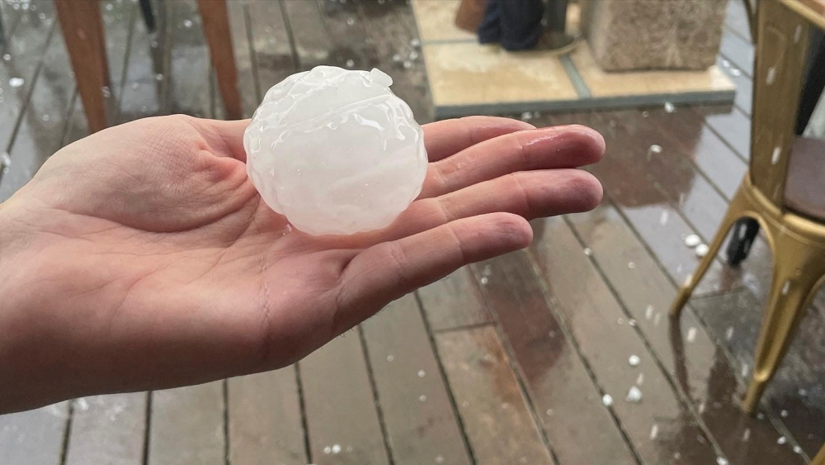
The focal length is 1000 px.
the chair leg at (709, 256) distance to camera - 240.0 cm
